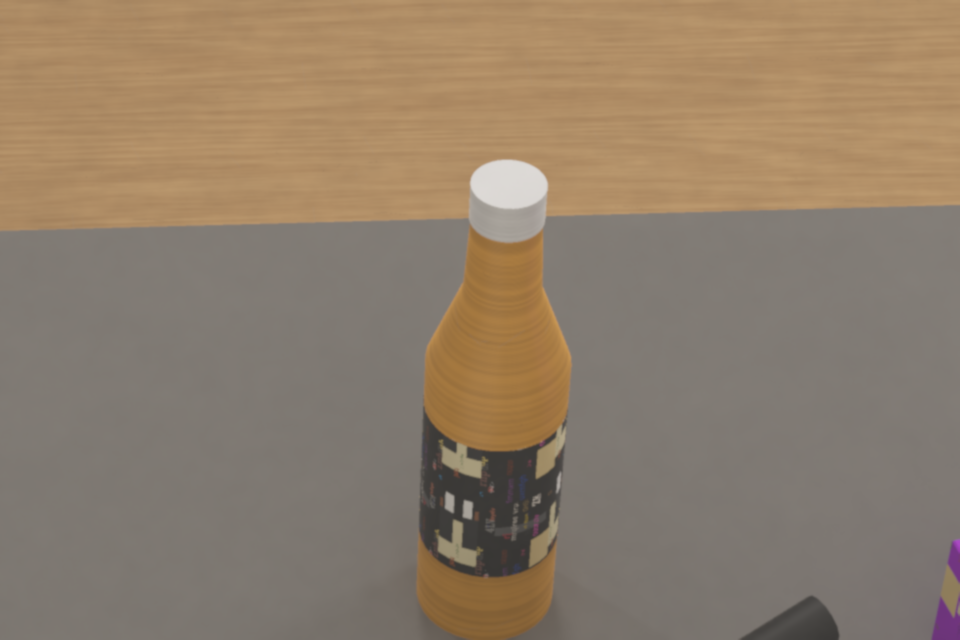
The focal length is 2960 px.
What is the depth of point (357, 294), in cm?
144.9
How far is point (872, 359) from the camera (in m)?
1.429
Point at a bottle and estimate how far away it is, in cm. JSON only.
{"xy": [494, 423], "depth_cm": 119.7}
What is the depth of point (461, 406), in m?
1.196
